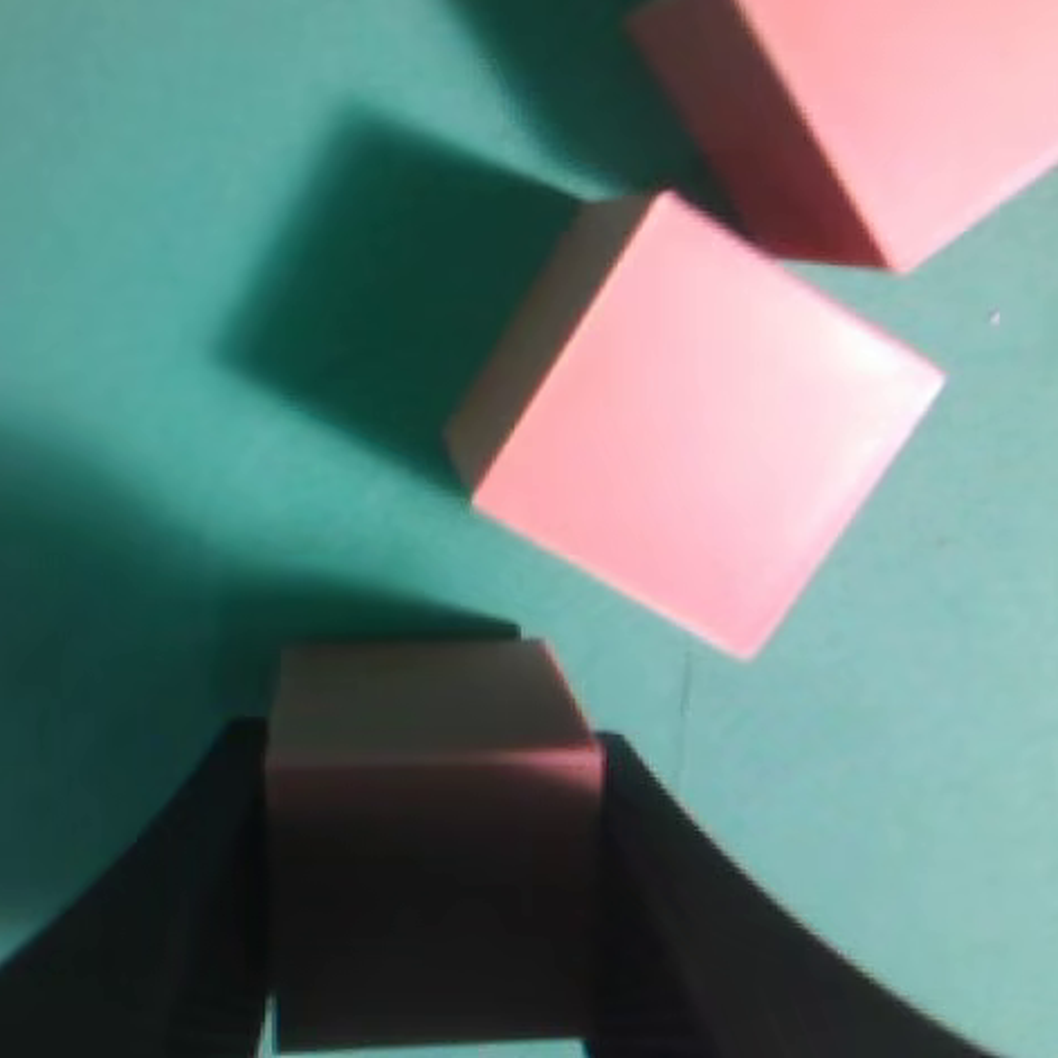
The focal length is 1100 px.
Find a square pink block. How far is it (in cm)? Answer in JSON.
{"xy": [681, 418], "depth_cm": 9.3}
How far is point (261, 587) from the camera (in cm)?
12.4
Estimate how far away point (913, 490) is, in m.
0.13
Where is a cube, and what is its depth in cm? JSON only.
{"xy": [432, 767], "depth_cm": 9.8}
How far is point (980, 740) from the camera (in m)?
0.14
